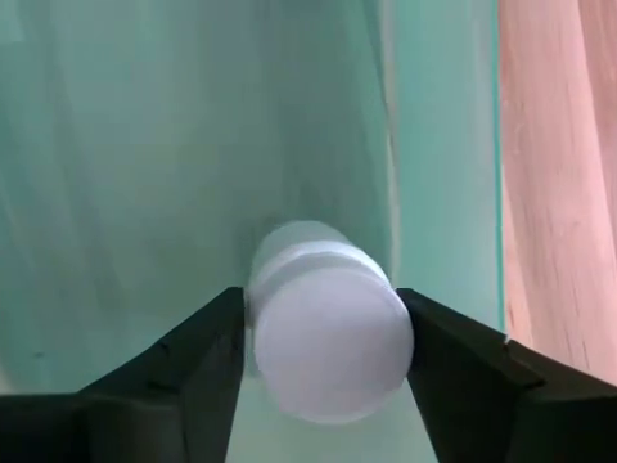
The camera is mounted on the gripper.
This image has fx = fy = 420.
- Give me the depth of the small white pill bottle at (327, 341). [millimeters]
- 89 mm
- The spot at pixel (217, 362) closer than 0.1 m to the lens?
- yes
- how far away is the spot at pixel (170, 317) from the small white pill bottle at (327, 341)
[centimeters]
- 9.4 cm
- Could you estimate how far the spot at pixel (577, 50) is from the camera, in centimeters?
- 17.9 cm
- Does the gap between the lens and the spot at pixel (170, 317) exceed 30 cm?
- no
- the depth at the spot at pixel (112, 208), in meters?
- 0.156 m
